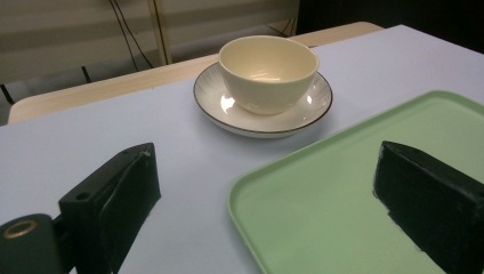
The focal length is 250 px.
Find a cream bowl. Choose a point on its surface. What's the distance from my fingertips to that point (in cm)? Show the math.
Where the fingertips would meet: pixel (263, 153), depth ≈ 11.4 cm
Cream bowl: pixel (269, 64), depth ≈ 35.4 cm
Ahead = object depth − fingertip depth = 35.4 − 11.4 = 24.0 cm
Right of the fingertips ≈ 3.0 cm
Down from the fingertips ≈ -11.1 cm
Straight-line distance = √(ahead² + right² + down²) = √(24.0² + 3.0² + (-11.1)²) = 26.6 cm
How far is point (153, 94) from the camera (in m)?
0.363
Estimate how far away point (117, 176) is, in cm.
6.9
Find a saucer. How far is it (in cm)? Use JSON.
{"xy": [301, 115], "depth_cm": 32.3}
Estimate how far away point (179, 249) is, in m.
0.205
